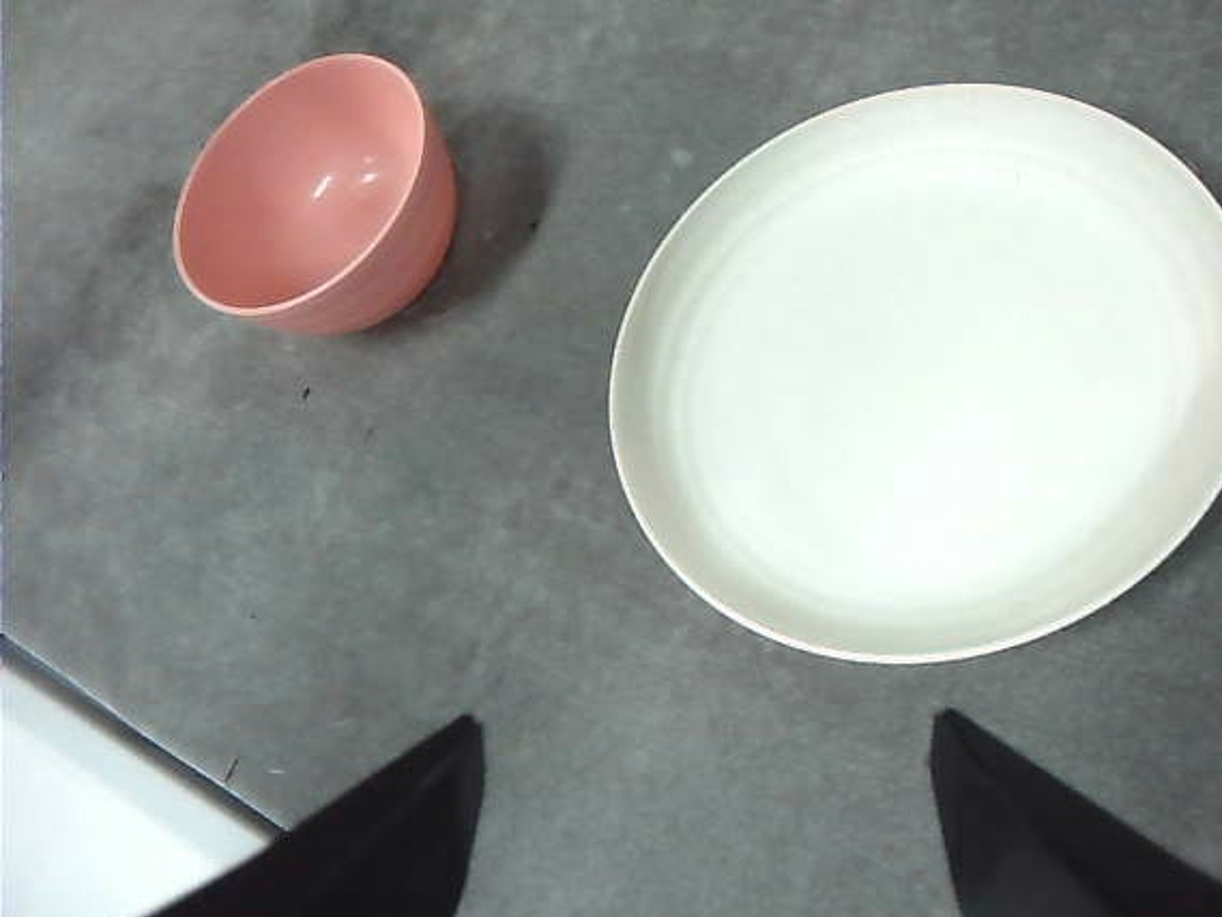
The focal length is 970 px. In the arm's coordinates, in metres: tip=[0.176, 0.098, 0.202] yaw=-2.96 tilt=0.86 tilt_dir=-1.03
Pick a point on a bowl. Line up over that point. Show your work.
Bowl: at (312, 190)
Where the gripper would land: (938, 856)
Error right in the image ≈ -0.239 m
Error up in the image ≈ 0.276 m
Image right, in the arm's axes = (cos(yaw), sin(yaw)) = (cos(-2.96), sin(-2.96)) = (-0.984, -0.181)
Image up, in the arm's axes = (-sin(yaw), cos(yaw)) = (0.181, -0.984)
Move = error right · image right + error up · image up = -0.239 · (-0.984, -0.181) + 0.276 · (0.181, -0.984) = (0.285, -0.228) m
New position = tip + move = (0.176, 0.098) + (0.285, -0.228) = (0.461, -0.130) m
Length of the move = √(0.285² + (-0.228)²) = 0.365 m
Lined up before the move (within 0.02 m)? 0.365 ≥ 0.02, so no
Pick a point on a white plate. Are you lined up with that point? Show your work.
White plate: at (937, 366)
Where the gripper would land: (938, 856)
Error right in the image ≈ 0.015 m
Error up in the image ≈ 0.154 m
Image right, in the arm's axes = (cos(yaw), sin(yaw)) = (cos(-2.96), sin(-2.96)) = (-0.984, -0.181)
Image up, in the arm's axes = (-sin(yaw), cos(yaw)) = (0.181, -0.984)
Move = error right · image right + error up · image up = 0.015 · (-0.984, -0.181) + 0.154 · (0.181, -0.984) = (0.013, -0.154) m
New position = tip + move = (0.176, 0.098) + (0.013, -0.154) = (0.189, -0.056) m
Length of the move = √(0.013² + (-0.154)²) = 0.155 m
Lined up (within 0.02 m)? 0.155 ≥ 0.02, so no
